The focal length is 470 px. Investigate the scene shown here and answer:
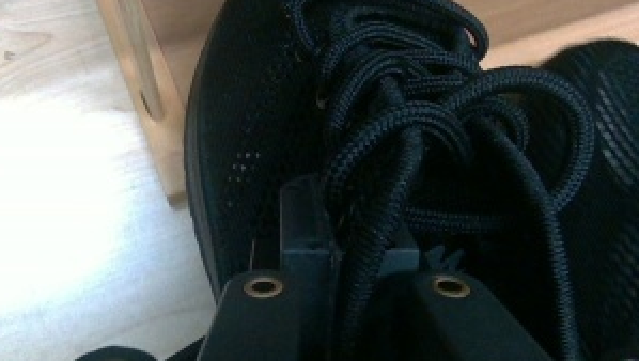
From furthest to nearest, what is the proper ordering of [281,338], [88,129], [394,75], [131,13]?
1. [88,129]
2. [131,13]
3. [394,75]
4. [281,338]

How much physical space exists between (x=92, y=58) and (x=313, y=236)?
0.186 metres

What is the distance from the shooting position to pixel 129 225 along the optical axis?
0.626 ft

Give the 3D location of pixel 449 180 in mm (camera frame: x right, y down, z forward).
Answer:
(29, 0, 105)

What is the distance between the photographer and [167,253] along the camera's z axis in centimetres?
18.9

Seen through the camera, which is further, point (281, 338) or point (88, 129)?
point (88, 129)

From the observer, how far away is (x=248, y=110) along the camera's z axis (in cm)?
12.8

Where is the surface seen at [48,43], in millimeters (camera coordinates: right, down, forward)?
(-132, -66, 218)

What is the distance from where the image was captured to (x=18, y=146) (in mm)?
195

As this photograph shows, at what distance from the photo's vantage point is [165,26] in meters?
0.228

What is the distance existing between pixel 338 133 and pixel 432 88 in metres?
0.023

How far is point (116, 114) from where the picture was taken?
0.688 ft

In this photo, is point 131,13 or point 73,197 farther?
point 73,197

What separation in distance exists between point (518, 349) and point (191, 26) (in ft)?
0.709

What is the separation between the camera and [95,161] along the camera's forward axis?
0.199 meters

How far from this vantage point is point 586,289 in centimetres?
17.3

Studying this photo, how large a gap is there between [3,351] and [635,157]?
247 mm
